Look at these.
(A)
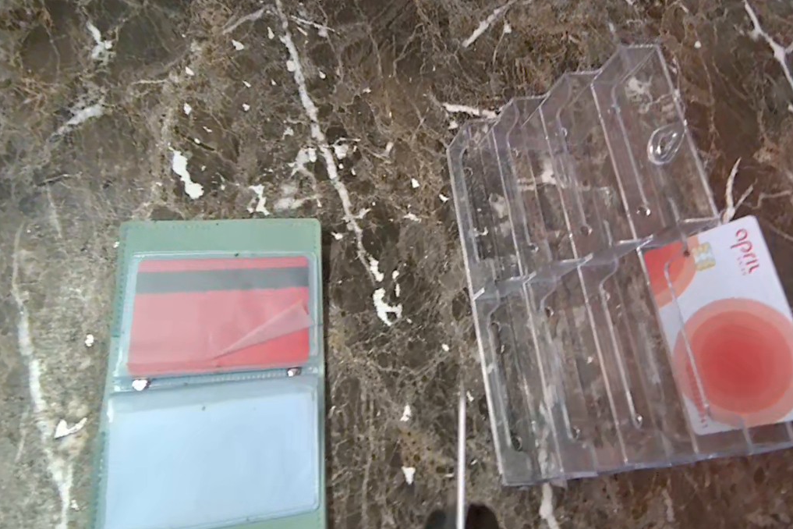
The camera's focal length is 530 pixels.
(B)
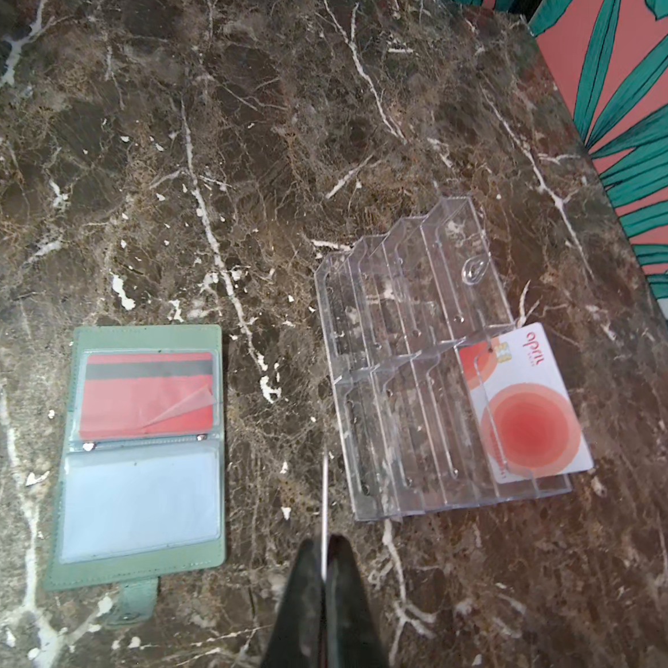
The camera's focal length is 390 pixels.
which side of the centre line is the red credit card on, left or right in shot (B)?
left
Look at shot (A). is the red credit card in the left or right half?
left
